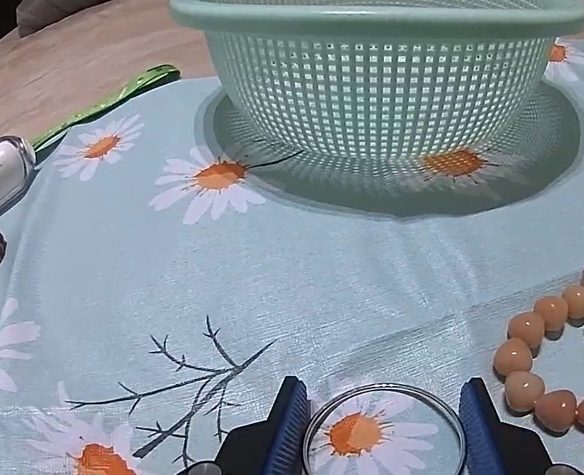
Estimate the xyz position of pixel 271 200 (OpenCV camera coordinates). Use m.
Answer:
(-0.008, -0.015, 0.183)

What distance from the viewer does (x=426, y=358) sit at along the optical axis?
120 millimetres

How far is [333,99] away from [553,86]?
0.574 ft

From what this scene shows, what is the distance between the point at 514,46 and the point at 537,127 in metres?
0.09

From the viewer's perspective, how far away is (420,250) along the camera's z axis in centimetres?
15.3

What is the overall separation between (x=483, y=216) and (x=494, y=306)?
0.04m

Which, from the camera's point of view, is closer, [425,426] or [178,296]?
[425,426]

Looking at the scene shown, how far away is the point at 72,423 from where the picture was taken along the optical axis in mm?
120

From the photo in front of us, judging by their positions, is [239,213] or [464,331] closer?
[464,331]

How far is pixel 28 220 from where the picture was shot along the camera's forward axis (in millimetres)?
206

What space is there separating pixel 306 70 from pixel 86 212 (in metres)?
0.12

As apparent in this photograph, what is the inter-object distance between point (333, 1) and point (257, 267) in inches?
8.82

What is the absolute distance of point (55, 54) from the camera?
1.888 ft

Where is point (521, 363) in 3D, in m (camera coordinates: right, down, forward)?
(0.064, 0.035, 0.112)

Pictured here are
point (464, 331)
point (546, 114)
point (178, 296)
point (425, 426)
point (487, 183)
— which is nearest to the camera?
point (425, 426)

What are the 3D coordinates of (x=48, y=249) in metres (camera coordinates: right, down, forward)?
(-0.113, 0.003, 0.185)

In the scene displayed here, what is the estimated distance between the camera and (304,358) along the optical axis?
0.13m

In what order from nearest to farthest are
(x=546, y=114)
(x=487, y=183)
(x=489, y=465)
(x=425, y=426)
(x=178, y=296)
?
(x=489, y=465)
(x=425, y=426)
(x=178, y=296)
(x=487, y=183)
(x=546, y=114)

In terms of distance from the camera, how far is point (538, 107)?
22.3 cm

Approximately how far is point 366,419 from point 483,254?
75mm

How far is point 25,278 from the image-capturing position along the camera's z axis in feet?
0.57

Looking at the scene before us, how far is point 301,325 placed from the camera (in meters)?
0.14
